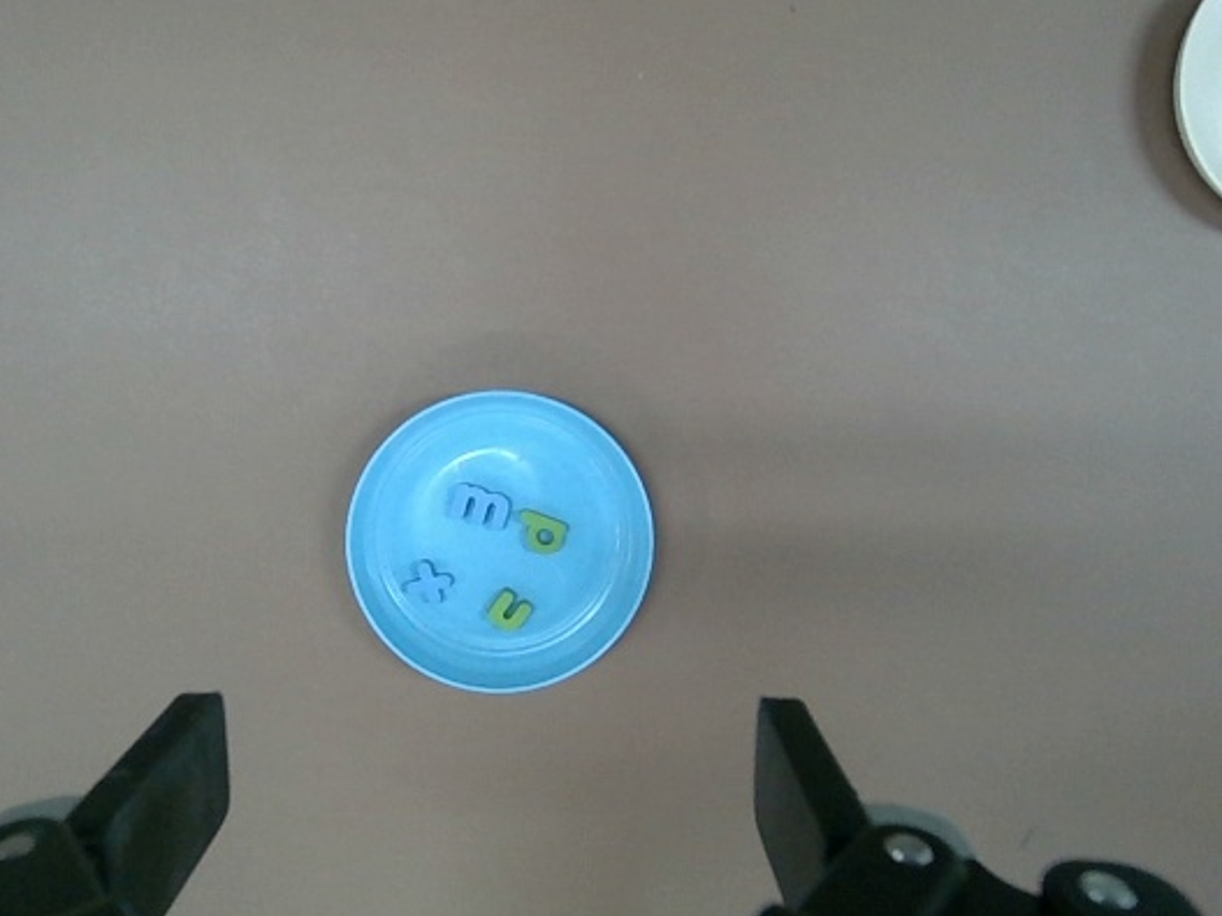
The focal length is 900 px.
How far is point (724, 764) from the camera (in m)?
0.626
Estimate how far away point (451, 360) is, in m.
0.602
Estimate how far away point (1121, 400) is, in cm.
62.3
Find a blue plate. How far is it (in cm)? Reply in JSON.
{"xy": [502, 520], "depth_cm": 60.4}
